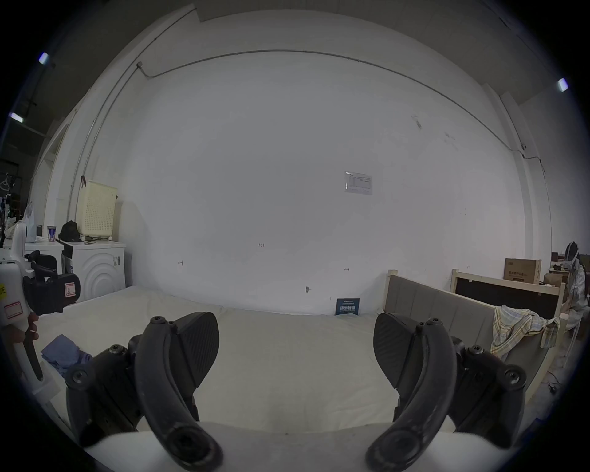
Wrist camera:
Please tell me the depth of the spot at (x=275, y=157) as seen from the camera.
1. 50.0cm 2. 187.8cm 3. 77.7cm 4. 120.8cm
4
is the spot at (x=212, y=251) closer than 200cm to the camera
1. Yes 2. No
1
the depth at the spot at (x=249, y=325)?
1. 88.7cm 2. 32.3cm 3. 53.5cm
1
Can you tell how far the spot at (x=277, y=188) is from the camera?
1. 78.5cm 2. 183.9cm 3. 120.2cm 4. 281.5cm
3
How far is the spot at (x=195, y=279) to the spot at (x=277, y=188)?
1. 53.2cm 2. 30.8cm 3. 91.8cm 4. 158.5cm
3
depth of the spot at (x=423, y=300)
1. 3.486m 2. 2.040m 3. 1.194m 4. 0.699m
4
